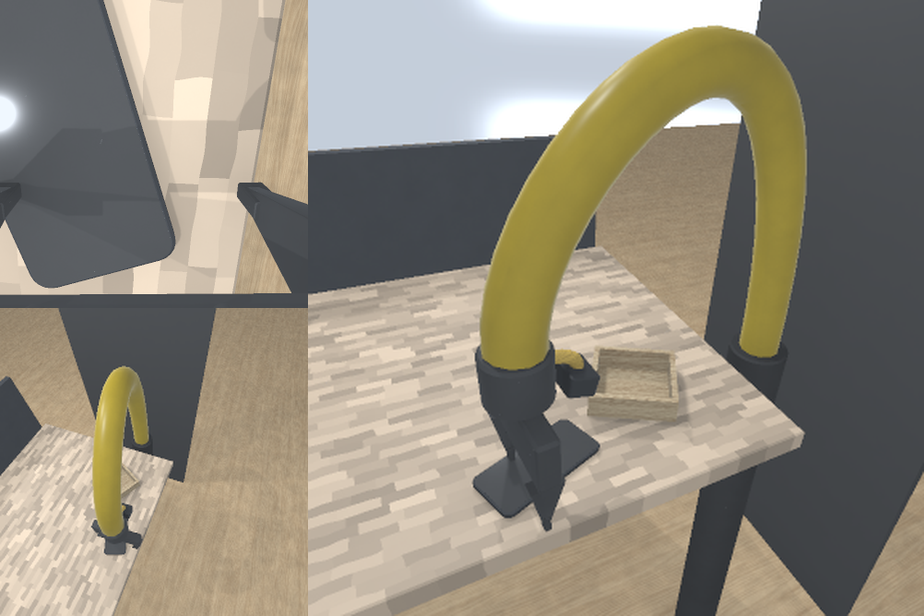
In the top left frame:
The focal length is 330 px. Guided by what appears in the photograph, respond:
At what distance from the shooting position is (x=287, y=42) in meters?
0.88

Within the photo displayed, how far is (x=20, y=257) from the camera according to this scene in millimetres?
152

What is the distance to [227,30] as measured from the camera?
13.1 cm

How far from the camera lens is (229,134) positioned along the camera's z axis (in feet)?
0.47

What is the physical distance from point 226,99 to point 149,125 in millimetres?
34

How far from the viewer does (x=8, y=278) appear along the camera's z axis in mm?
155

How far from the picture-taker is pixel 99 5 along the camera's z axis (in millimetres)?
118

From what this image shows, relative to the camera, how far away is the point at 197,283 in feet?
0.53

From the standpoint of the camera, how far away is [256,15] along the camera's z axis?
0.13m

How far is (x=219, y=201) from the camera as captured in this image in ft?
0.49

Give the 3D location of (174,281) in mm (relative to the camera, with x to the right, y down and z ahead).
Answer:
(10, 62, 159)

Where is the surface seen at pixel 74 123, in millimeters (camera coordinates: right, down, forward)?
(-31, -12, 128)

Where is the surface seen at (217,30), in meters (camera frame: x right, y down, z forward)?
(0.025, -0.048, 0.131)
